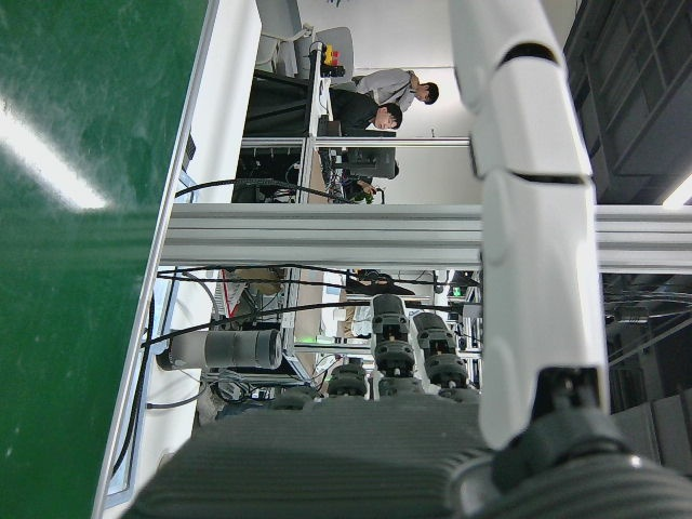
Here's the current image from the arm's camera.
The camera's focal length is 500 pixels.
The depth of the point at (460,461) is 92 mm.
Of the point at (558,182) and the point at (30,61), the one nearer the lens is the point at (558,182).
distance from the point at (558,182) to the point at (235,58) is roughly 1379 mm
From the viewpoint of this photo, the point at (238,348) is 946 mm away.
The picture puts the point at (235,58) at a depth of 1323 mm.
The point at (535,464) is at a depth of 80 mm.
